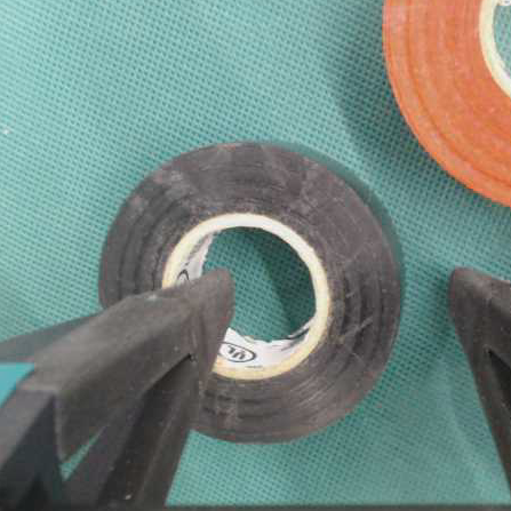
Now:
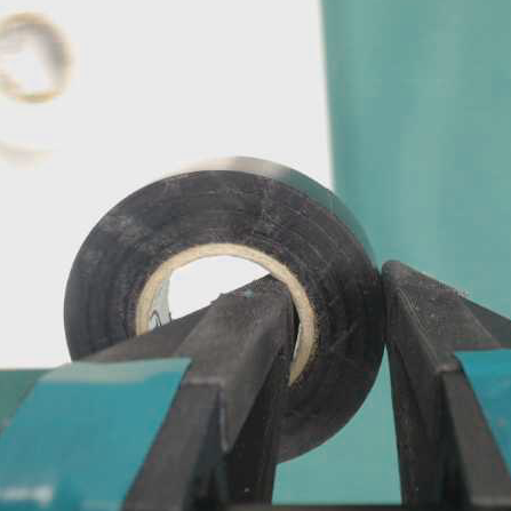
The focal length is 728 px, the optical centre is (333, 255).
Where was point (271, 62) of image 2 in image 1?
out of view
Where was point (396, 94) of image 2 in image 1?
out of view
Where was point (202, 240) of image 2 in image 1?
moved
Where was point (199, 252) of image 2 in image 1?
moved
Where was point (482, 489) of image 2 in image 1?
on the gripper
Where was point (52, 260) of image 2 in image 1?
out of view
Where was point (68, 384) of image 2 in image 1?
moved
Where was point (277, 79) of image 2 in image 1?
out of view
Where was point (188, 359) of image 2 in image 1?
on the gripper
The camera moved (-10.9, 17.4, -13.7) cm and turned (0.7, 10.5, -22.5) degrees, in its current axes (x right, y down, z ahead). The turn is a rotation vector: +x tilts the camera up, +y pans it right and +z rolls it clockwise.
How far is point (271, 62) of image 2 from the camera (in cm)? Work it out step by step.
Same point in image 1: out of view, so can't triangulate
Depth ≈ 32.2 cm
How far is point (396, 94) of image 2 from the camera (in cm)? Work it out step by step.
Same point in image 1: out of view, so can't triangulate
Depth ≈ 32.6 cm
